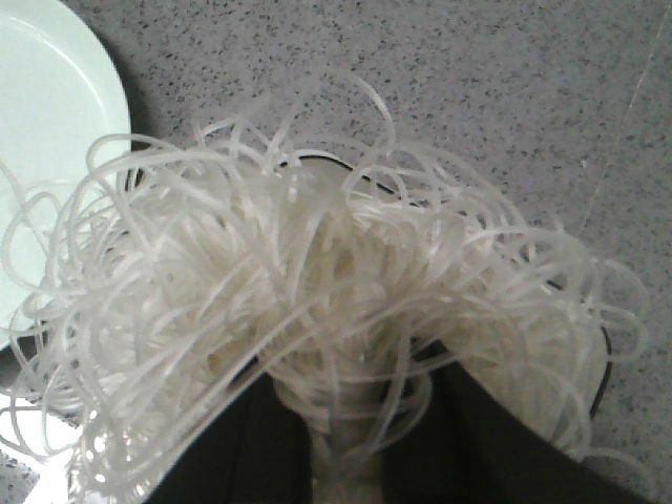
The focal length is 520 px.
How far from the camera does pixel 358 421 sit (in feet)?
0.291

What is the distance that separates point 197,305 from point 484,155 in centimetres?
16.6

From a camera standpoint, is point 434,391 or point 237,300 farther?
point 237,300

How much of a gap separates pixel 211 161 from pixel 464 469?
89mm

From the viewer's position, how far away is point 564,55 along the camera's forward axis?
262 millimetres

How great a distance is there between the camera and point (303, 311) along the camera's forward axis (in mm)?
100

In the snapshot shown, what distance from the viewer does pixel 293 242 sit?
0.364 ft

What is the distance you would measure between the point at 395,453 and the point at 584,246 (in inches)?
7.06

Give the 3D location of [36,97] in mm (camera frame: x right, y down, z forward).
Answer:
(-123, -59, 216)

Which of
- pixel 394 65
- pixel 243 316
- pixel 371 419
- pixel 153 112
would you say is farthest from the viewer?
pixel 394 65

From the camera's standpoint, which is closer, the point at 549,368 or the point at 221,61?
the point at 549,368

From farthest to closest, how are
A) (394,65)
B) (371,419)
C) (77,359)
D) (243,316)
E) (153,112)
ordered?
(394,65)
(153,112)
(77,359)
(243,316)
(371,419)

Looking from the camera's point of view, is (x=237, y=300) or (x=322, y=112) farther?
(x=322, y=112)

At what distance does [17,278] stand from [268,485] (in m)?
0.159

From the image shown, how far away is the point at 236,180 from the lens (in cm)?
12.1

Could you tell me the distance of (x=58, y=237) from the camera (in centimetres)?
18.8

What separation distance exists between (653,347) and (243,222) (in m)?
0.192

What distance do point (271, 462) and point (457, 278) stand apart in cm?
6.5

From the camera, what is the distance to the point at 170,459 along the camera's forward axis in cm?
10.2

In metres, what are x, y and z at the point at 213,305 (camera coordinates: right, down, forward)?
(-0.026, 0.014, 0.114)

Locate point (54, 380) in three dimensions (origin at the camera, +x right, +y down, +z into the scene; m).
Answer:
(-0.083, 0.042, 0.156)

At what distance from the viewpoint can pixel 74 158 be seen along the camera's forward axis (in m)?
0.208

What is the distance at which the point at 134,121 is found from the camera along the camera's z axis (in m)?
0.223
